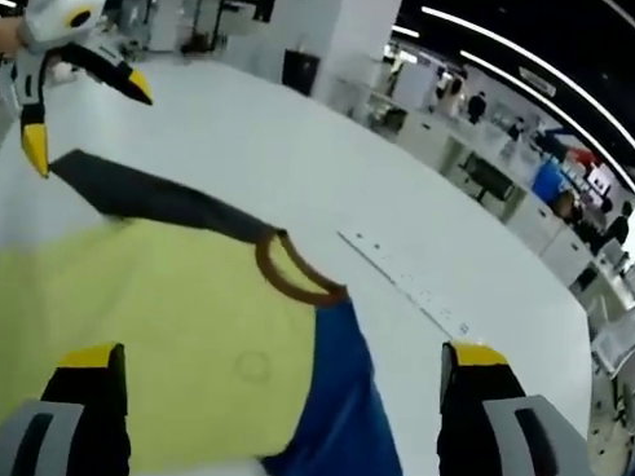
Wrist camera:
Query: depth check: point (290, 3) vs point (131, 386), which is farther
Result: point (290, 3)
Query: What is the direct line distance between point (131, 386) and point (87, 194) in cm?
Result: 31.4
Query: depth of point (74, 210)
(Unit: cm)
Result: 28.4
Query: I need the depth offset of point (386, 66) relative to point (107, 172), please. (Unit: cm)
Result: 180.3
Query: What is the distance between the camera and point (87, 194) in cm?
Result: 31.2
